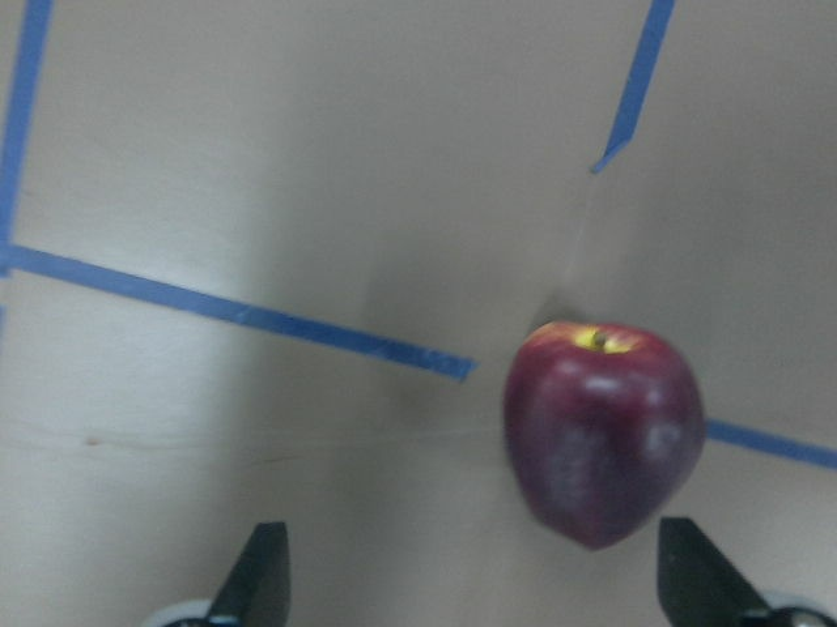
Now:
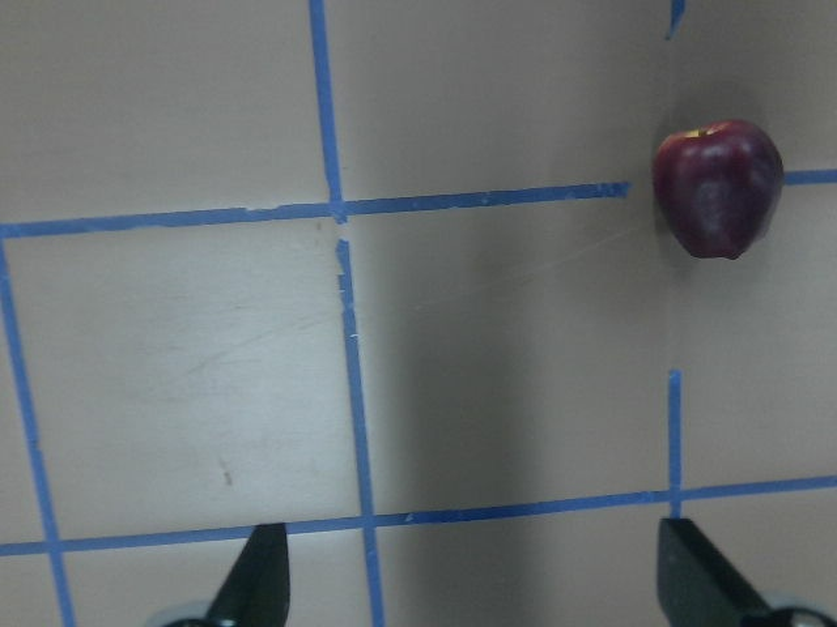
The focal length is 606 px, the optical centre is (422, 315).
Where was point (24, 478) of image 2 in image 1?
out of view
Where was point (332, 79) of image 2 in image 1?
[51, 48]
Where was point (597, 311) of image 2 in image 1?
[368, 535]
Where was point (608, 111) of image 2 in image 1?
[472, 247]
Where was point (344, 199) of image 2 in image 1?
[16, 240]
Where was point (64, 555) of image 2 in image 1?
out of view
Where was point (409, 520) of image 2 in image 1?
out of view
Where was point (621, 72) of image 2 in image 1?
[509, 196]
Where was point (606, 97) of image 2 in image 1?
[475, 224]
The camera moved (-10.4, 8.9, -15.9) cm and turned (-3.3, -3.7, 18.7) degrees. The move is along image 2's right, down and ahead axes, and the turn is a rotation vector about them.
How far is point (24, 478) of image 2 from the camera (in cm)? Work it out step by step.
In image 1: out of view, so can't triangulate
Depth ≈ 45.1 cm
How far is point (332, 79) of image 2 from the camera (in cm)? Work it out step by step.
In image 1: (51, 48)
Lens distortion: small
With the camera's turn undone = (51, 48) rotated by (3.3, 3.7, -18.7) degrees = (26, 144)
Disparity in x = 26 − 332 = -306 px
Pixels from centre = 26 − 422 = -396 px
Depth = (focal length × move right − pixels from centre × move ahead) ÷ disparity = (606 × (-10.4) − (-396) × (-15.9)) ÷ (-306) = (-6302.4 − 6296.4) ÷ (-306) = -12598.8 ÷ (-306) = 41.2 cm
